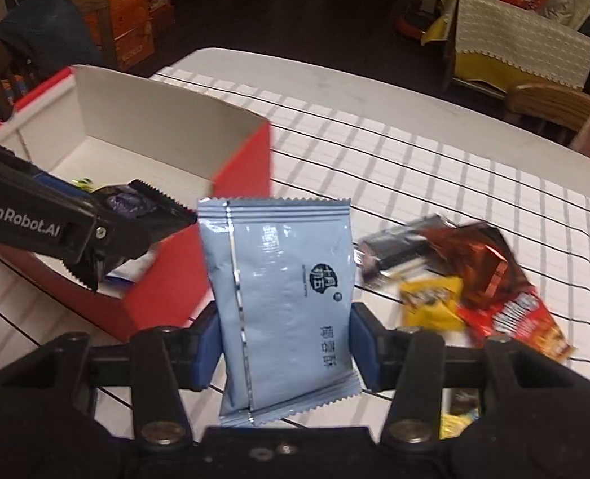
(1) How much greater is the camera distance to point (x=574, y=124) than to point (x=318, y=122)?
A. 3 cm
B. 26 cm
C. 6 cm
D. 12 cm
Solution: D
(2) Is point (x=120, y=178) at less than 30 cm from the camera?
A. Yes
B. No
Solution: B
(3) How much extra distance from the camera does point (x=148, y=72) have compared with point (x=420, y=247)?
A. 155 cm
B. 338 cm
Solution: A
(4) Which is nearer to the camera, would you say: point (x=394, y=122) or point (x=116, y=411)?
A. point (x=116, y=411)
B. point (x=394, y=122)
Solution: A
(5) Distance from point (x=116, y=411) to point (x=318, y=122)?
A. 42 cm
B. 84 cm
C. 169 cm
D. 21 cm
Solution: A
